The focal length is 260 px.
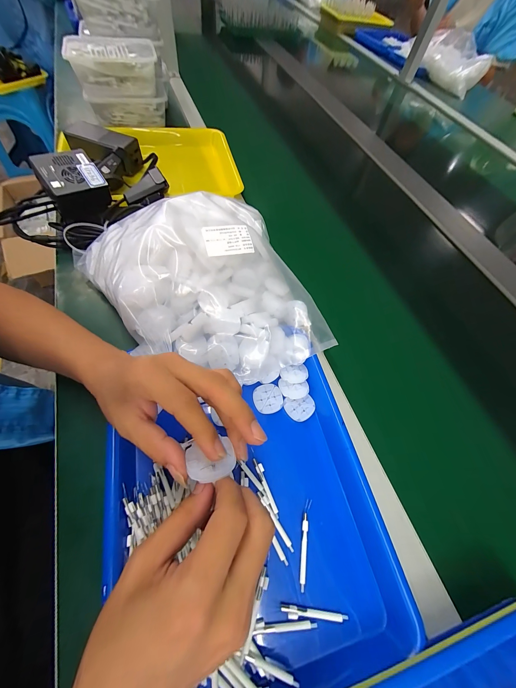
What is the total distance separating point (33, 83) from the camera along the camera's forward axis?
3.872 feet

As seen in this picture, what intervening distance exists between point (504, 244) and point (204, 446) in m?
1.211

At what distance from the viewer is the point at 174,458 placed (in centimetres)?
17.9

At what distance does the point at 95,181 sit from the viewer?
38.7 centimetres

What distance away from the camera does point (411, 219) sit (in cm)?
74.0

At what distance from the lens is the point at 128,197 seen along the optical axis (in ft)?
1.359

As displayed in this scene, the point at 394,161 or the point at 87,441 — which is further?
the point at 394,161

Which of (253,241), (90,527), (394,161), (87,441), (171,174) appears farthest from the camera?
(394,161)

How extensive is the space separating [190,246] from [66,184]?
23.9 centimetres

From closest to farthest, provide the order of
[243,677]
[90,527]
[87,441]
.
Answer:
[243,677]
[90,527]
[87,441]

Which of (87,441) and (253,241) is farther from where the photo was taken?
(253,241)

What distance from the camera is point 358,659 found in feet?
0.707

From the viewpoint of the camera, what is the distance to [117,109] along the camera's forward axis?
55.4 centimetres

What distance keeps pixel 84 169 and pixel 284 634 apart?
2.008ft

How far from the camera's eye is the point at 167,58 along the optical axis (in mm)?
698

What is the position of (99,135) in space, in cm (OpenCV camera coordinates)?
(-29.8, -39.1, 48.1)

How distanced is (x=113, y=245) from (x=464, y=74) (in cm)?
143.4

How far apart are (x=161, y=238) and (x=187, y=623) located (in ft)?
0.989

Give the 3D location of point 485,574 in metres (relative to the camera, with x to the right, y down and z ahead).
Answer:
(0.243, 0.246, 0.273)

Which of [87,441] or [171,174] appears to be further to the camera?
[171,174]

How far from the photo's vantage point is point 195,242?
0.997ft

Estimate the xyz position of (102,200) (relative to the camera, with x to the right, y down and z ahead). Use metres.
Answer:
(-0.248, -0.229, 0.409)
